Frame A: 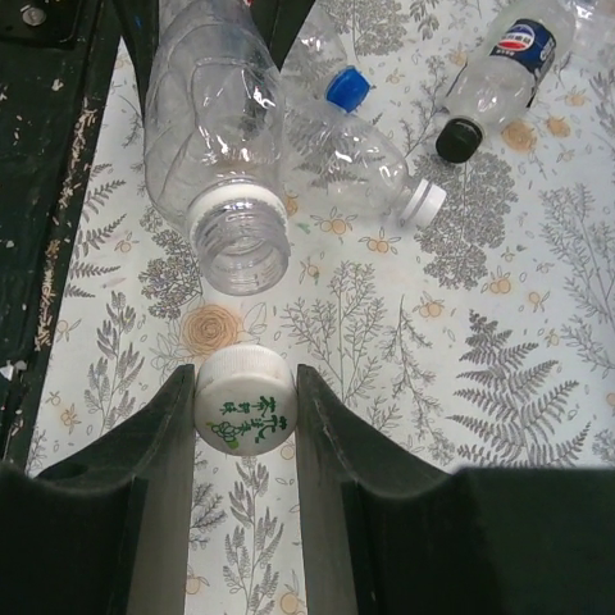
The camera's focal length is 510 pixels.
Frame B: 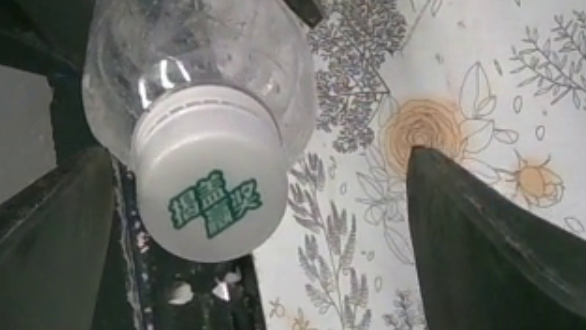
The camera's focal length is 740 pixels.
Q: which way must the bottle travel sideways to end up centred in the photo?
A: right
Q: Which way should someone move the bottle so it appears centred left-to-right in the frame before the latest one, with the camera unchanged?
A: left
